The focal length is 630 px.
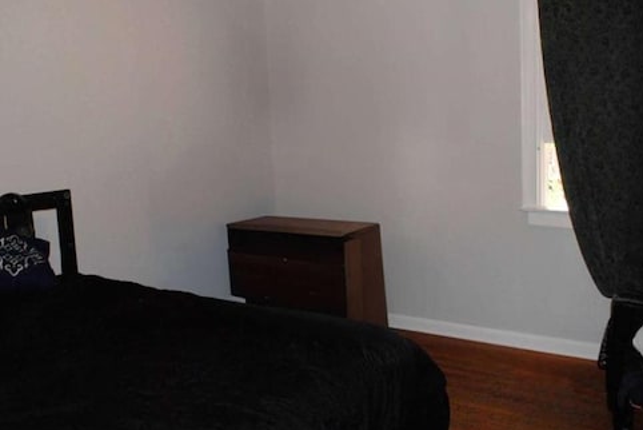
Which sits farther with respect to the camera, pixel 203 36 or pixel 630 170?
pixel 203 36

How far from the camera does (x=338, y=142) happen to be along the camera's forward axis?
403cm

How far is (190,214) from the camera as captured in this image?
3804mm

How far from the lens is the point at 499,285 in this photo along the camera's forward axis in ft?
11.8

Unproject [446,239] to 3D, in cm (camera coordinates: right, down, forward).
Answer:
(74, 15, 372)

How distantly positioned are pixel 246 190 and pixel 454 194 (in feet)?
4.54

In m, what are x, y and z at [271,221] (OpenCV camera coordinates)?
(-0.32, 0.04, 4.07)

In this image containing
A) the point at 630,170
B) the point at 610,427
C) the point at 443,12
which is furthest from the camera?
the point at 443,12

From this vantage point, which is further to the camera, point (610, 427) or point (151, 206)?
point (151, 206)

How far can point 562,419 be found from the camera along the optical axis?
268cm

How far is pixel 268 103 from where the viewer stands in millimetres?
4283

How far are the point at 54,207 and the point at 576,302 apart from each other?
8.92 ft

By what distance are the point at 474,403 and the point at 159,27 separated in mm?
2597

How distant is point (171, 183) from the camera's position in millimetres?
3676

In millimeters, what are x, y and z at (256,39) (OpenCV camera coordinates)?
(-429, -1167, 4165)

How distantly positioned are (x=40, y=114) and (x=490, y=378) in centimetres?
257

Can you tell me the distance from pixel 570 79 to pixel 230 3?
7.01 ft

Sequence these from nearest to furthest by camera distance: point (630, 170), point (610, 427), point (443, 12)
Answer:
1. point (610, 427)
2. point (630, 170)
3. point (443, 12)

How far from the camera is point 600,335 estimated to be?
3282mm

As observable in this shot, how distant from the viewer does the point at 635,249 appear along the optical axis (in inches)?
118

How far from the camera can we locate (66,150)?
316cm

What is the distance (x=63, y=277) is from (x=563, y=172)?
245 centimetres
